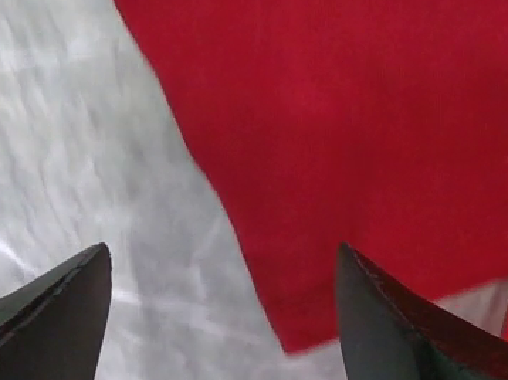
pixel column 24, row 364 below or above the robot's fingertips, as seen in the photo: Below
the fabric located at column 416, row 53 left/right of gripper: Right
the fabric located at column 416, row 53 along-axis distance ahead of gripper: 3.3 cm
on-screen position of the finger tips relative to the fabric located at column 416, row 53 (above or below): Below
